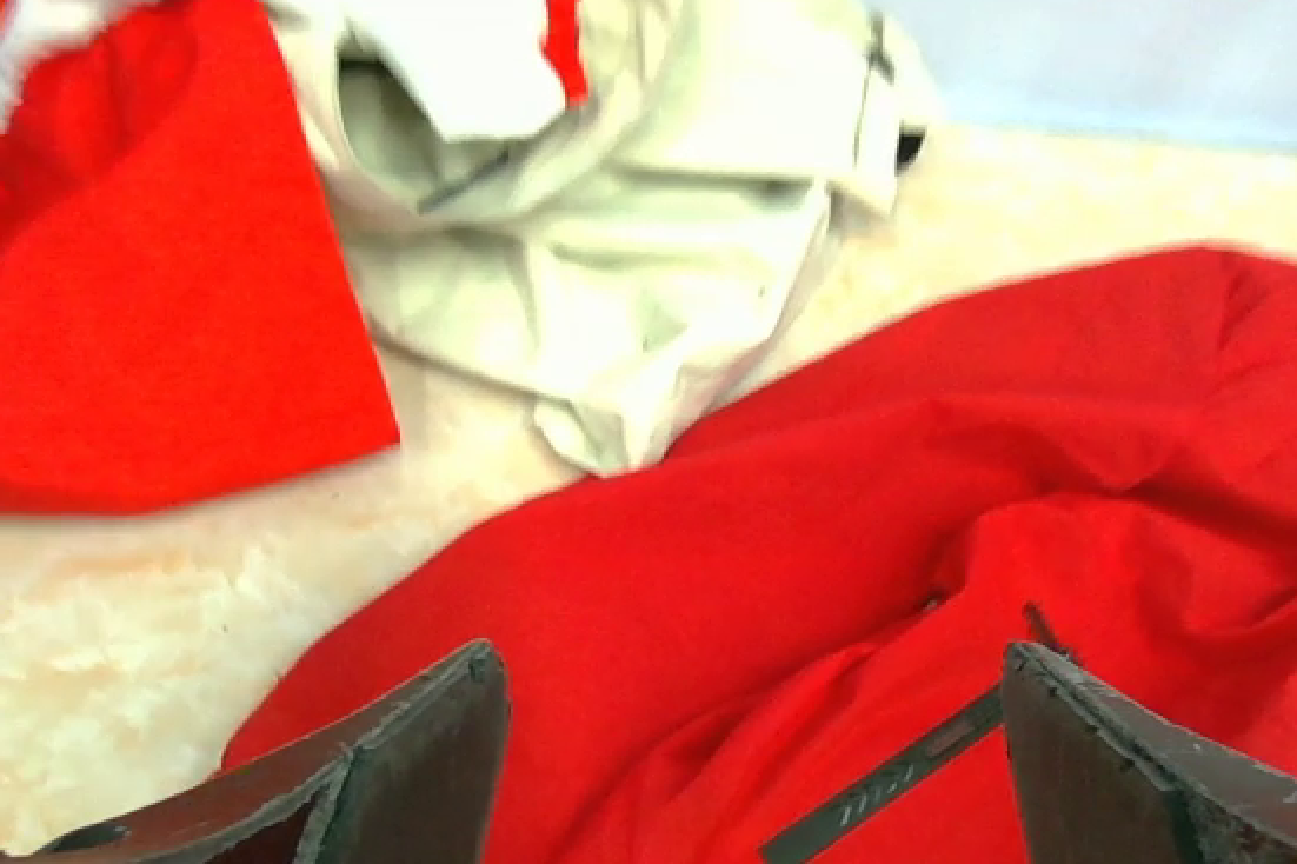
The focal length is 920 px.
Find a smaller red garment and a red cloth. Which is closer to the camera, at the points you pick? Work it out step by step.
Smaller red garment: pixel (151, 314), depth ≈ 37.5 cm
Red cloth: pixel (763, 596), depth ≈ 43.1 cm
Compare the depths: 37.5 < 43.1
Closer to the camera: smaller red garment
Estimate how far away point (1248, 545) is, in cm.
43.9
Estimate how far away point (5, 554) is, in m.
0.38
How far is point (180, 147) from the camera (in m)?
0.37
